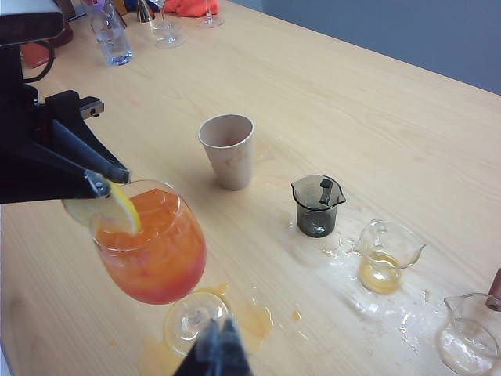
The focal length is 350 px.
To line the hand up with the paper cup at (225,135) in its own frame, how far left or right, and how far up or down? 4.3 cm left / 12.3 cm down
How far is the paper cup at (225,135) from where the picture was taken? 51.3 cm
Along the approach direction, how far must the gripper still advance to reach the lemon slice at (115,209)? 13.3 cm
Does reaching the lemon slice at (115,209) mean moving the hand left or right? left
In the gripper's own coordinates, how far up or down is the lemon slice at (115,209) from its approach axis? 5.7 cm down
